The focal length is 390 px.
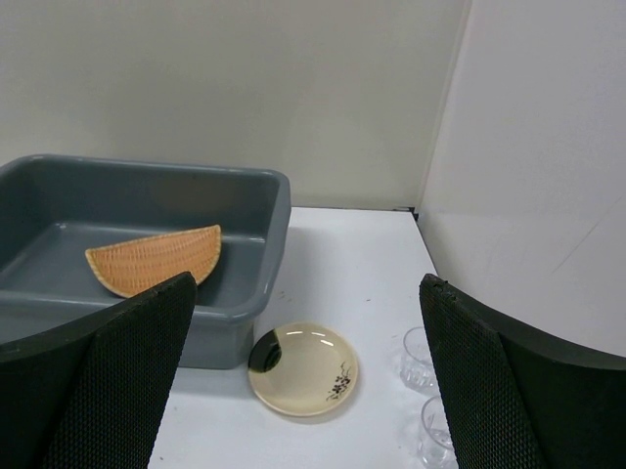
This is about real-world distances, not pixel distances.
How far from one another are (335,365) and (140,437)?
0.467 metres

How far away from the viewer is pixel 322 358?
0.554 m

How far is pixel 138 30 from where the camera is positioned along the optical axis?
0.671m

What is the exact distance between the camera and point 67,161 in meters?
0.694

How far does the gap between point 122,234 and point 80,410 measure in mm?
750

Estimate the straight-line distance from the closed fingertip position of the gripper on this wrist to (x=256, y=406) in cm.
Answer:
40.4

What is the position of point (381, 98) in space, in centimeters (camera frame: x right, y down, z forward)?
(11.8, -26.2, 75.0)

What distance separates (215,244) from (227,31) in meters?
0.378

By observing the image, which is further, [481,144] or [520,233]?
[481,144]

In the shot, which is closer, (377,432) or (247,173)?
(377,432)

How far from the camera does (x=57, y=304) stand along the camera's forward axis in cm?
43.3

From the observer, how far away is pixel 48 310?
43.9cm

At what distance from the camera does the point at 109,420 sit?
0.293 ft

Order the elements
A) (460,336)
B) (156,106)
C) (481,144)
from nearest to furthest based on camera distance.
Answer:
(460,336)
(481,144)
(156,106)

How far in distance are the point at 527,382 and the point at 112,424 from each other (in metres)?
0.093

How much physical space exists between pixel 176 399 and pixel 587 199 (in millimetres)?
525

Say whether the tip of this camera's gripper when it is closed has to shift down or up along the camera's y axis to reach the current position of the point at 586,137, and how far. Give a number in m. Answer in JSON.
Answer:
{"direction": "up", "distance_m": 0.114}

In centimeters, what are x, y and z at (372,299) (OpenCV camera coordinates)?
(8.6, 11.6, 65.8)

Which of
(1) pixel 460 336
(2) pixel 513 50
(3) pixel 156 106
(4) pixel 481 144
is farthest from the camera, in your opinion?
(3) pixel 156 106

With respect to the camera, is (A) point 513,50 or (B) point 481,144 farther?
(B) point 481,144

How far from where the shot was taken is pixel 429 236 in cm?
83.0

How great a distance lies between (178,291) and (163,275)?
550 millimetres

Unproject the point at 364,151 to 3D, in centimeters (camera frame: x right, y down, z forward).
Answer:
(9.1, -17.1, 82.1)

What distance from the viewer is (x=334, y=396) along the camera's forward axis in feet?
1.659

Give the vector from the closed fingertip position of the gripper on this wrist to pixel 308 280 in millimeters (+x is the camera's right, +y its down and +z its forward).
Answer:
(-18, 68, 534)

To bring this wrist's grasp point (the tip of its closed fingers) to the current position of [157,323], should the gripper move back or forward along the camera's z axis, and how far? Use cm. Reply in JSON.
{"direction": "back", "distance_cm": 3.4}

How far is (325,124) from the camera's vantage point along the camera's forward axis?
78.2cm
